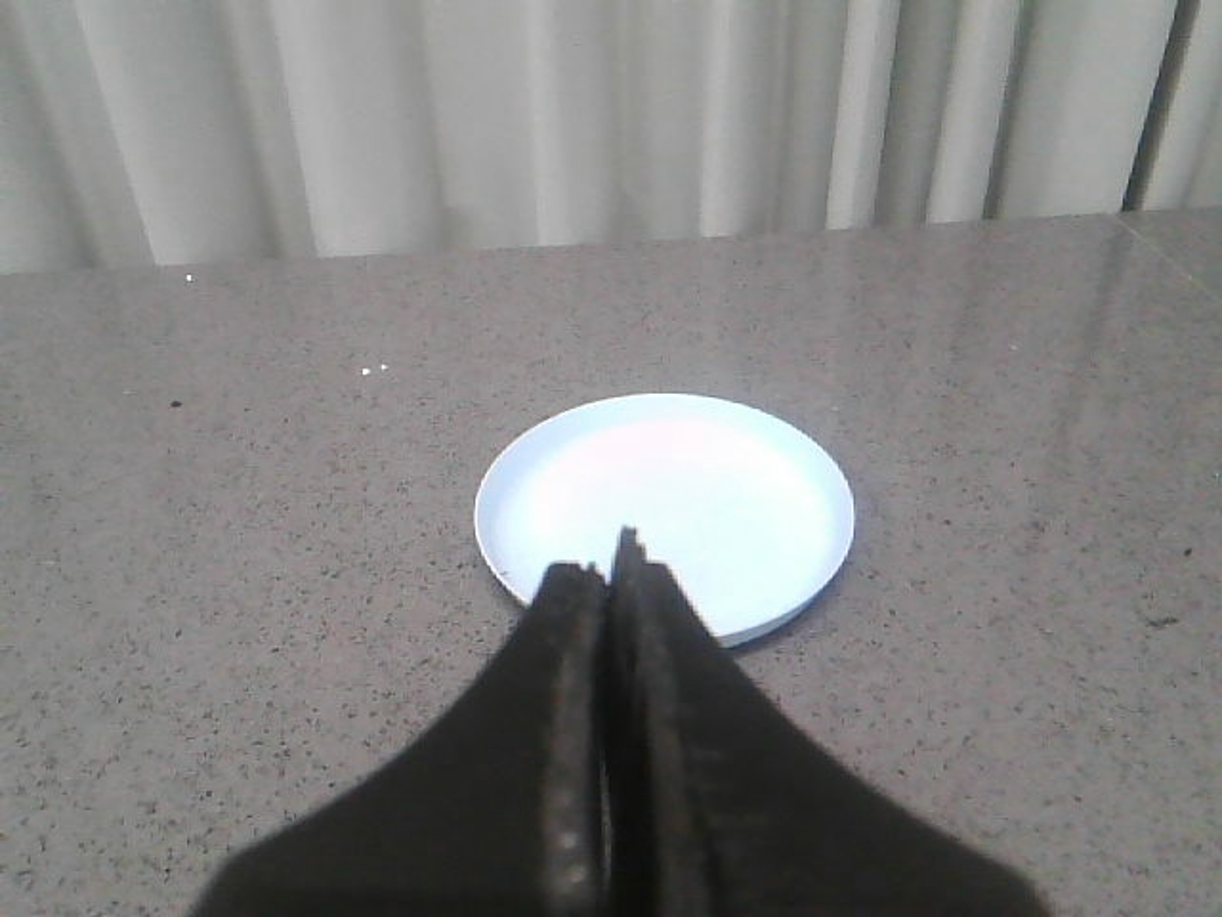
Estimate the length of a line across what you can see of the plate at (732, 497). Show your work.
True size ≈ 18.3 cm
Edges: (487, 473), (846, 548)
Apparent size = √((846 - 487)² + (548 - 473)²) = 367 px
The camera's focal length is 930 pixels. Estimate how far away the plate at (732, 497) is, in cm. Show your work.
Depth = focal length × true size / apparent size = 930 × 18.3 / 367 = 46.4 cm
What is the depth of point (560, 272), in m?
0.73
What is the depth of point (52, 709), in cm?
39.6
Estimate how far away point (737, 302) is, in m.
0.67
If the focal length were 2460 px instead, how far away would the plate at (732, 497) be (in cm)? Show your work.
Depth = focal length × true size / apparent size = 2460 × 18.3 / 367 = 122.7 cm
